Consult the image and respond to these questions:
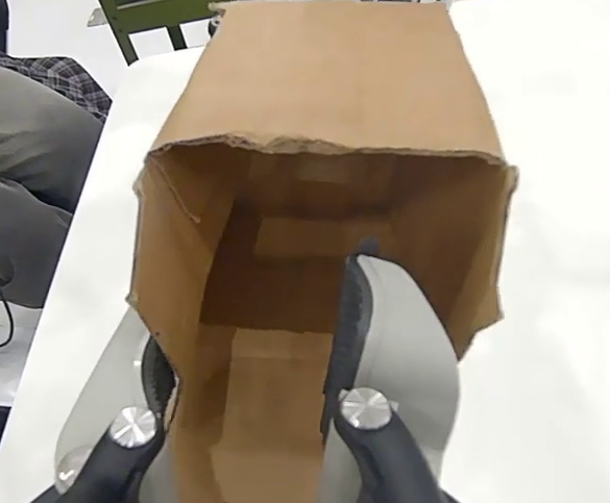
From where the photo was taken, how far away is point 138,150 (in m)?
0.515

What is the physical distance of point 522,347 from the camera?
338mm

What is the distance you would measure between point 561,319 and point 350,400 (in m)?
0.307

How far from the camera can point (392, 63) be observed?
134 mm

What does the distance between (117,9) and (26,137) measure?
0.397 m

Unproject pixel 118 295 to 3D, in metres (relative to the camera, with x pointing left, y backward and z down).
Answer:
(0.166, -0.421, 0.037)

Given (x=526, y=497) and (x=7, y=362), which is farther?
(x=7, y=362)

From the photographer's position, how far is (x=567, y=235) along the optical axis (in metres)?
0.380

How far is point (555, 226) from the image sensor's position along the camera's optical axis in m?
0.386

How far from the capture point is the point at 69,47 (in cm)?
178.4

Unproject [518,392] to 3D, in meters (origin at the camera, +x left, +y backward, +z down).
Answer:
(-0.135, -0.321, 0.090)

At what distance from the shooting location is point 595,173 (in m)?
0.407

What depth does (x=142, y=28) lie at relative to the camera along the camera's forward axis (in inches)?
38.68

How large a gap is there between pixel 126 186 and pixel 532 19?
1.445 ft

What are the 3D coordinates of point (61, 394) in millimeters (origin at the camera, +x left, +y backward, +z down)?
(199, -376, 114)

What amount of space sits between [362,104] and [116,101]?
1.711ft

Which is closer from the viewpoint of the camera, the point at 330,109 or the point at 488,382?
the point at 330,109

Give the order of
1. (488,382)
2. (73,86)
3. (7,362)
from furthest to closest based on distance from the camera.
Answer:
(73,86), (7,362), (488,382)

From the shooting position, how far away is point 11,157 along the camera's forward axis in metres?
0.689

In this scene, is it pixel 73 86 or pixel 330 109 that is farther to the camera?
pixel 73 86

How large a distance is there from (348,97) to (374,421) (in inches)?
2.98

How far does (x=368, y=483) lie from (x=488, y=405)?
273 mm

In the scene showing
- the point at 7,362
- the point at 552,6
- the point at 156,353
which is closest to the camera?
the point at 156,353
